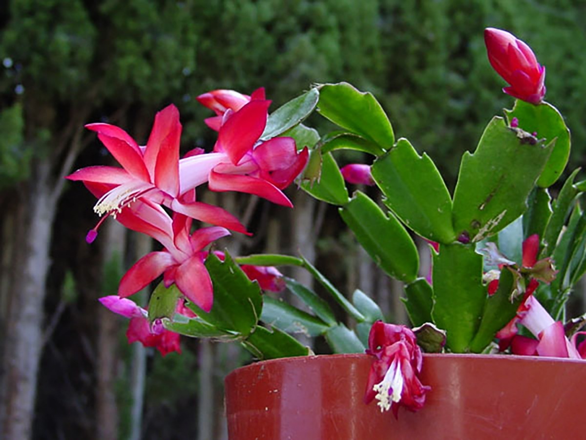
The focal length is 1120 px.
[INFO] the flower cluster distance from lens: 38.3cm.
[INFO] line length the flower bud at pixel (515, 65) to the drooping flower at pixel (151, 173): 14.8cm.
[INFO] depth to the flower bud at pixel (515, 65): 42.9cm.
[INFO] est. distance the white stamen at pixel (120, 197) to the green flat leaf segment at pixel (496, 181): 14.1cm.
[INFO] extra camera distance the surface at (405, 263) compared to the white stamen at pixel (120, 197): 11.5cm.
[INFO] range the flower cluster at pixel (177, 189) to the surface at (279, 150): 3.8cm.
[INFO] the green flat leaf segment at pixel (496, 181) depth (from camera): 42.0cm.
